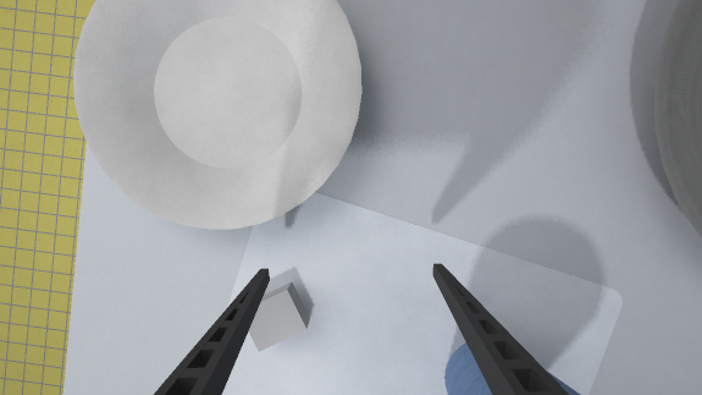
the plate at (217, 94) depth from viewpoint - 6 in
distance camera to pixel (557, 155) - 6 in
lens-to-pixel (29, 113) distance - 30 in
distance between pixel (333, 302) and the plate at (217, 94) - 5 in
